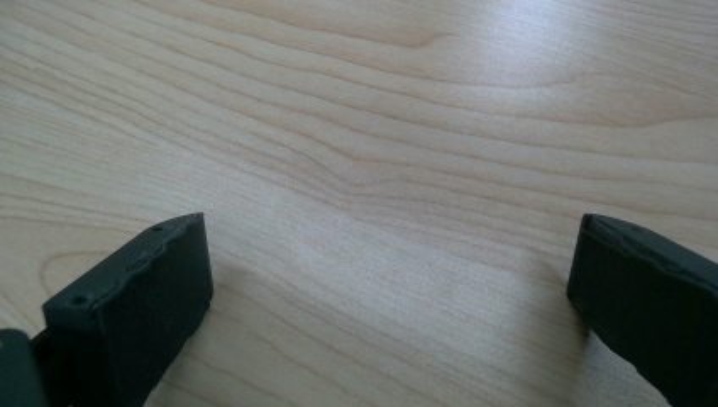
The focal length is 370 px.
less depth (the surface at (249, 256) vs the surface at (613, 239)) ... surface at (613, 239)
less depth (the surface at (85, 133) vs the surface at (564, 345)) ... surface at (564, 345)
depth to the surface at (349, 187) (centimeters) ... 11.0
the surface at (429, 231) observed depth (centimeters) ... 10.3
